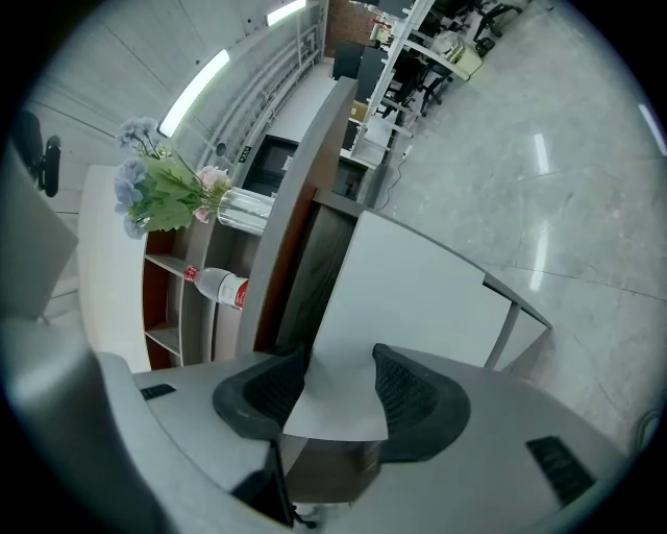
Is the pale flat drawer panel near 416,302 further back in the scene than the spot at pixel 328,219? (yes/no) no
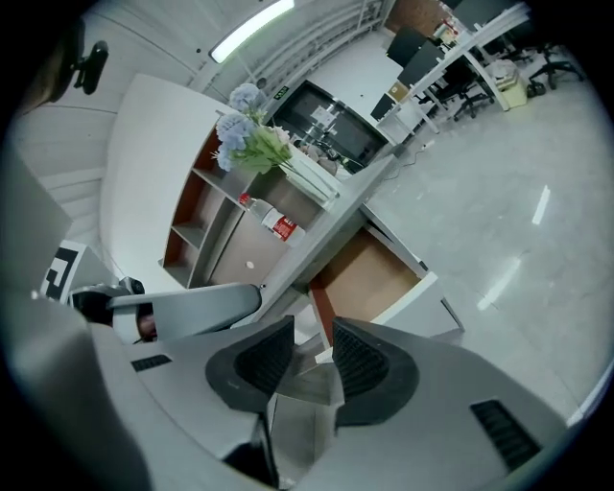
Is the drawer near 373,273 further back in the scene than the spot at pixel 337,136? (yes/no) no
